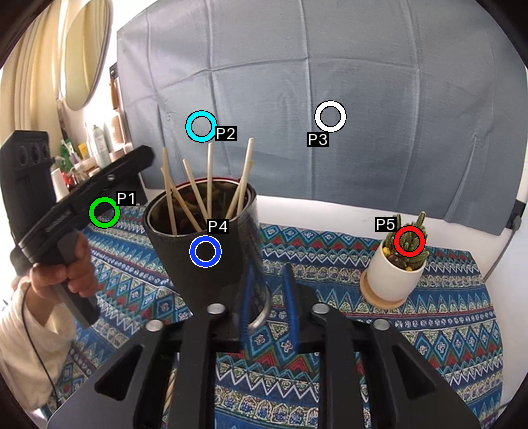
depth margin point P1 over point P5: 31.6 centimeters
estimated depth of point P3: 32.8 centimeters
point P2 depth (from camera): 43.2 centimeters
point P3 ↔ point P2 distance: 29.1 centimeters
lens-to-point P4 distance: 14.2 centimeters
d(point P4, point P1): 59.9 centimeters
